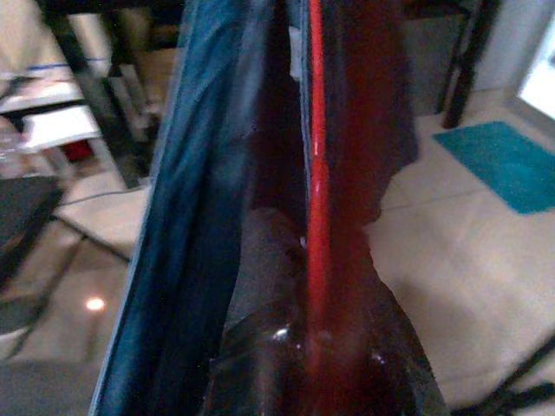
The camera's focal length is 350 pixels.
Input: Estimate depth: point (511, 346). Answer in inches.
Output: 31.8 in
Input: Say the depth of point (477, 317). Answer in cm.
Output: 84.1 cm
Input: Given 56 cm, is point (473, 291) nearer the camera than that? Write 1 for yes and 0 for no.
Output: 0
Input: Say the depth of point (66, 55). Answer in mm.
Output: 926 mm
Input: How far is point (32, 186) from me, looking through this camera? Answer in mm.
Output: 848 mm
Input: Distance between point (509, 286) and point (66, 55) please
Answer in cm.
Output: 130.1 cm
